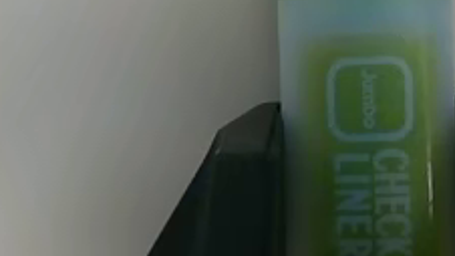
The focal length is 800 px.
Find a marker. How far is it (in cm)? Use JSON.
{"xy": [363, 21], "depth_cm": 10.5}
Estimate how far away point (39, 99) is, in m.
0.16
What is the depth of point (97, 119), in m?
0.15
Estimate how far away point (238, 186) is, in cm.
9.3
